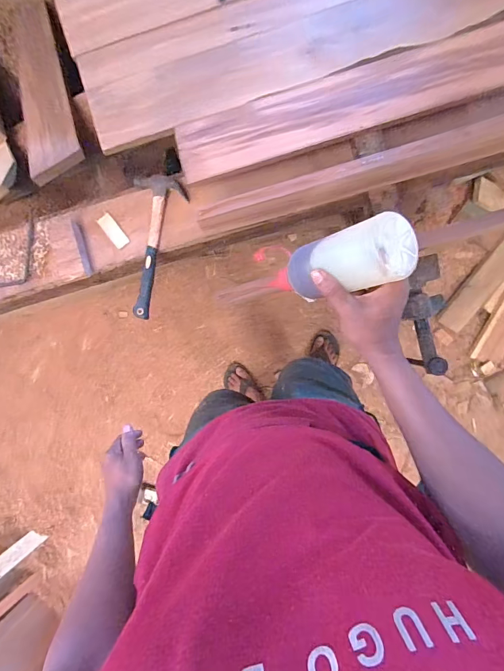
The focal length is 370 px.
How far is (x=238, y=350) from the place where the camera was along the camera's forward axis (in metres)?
1.533

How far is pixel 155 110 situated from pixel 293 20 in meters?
0.285

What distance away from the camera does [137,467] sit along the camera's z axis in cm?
60.1

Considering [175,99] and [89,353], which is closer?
[175,99]

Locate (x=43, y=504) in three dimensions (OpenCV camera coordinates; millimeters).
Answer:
(-898, 725, 1569)

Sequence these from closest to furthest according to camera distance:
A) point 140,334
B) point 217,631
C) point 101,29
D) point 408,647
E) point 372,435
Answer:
point 408,647 → point 217,631 → point 372,435 → point 101,29 → point 140,334

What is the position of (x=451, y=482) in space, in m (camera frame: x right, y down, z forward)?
(0.201, 0.148, 0.383)

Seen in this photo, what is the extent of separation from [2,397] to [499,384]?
2.080 metres

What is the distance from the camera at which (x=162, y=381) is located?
1.506 m

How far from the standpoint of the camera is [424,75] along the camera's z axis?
651mm

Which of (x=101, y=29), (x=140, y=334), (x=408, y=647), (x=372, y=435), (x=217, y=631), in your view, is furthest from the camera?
(x=140, y=334)

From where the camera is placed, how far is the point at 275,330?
153.7 cm

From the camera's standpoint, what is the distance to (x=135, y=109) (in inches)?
27.06

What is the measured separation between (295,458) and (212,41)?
2.419 ft

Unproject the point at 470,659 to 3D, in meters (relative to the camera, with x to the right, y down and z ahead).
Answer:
(0.093, 0.139, 0.163)

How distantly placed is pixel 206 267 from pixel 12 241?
79.8cm

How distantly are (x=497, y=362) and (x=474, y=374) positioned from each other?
92 millimetres

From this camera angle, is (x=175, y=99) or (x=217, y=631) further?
(x=175, y=99)

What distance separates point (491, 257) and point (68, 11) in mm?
1461

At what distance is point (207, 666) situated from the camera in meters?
0.176

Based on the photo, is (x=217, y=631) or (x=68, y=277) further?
(x=68, y=277)

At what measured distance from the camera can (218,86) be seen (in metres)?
0.679

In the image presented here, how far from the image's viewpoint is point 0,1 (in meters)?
1.078
